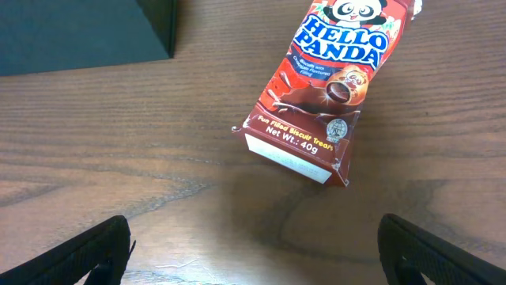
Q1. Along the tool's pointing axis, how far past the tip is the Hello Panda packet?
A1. 0.059 meters

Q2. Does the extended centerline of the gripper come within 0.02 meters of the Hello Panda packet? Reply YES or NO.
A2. NO

